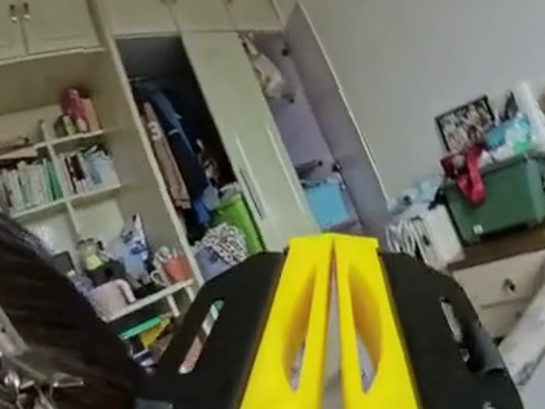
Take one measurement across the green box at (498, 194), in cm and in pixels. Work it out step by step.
True size: about 44.5 cm
Edges: (489, 167), (510, 230)
Apparent size = sqrt((510 - 489)^2 + (230 - 167)^2) = 66 px
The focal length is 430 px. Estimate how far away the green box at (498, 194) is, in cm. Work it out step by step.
Distance from the camera = focal length * true size / apparent size = 430 * 44.5 / 66 = 289.9 cm
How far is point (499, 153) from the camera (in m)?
2.707
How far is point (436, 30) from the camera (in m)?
2.847
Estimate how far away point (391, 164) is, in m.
3.423
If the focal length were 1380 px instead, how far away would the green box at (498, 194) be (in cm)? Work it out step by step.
Distance from the camera = focal length * true size / apparent size = 1380 * 44.5 / 66 = 930.5 cm
